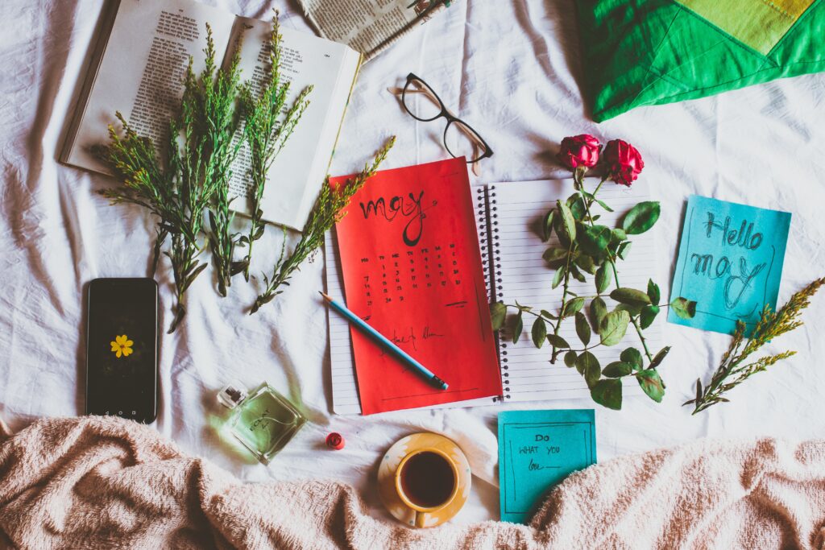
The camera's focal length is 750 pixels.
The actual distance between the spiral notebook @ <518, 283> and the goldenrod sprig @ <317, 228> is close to 0.215 meters.
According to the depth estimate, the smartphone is 0.766 meters from the camera.
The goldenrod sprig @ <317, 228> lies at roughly 0.756 meters from the camera.
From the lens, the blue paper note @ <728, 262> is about 0.790 meters away.
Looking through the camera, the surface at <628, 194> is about 0.785 meters away.
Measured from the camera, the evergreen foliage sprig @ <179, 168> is 0.747 meters away.
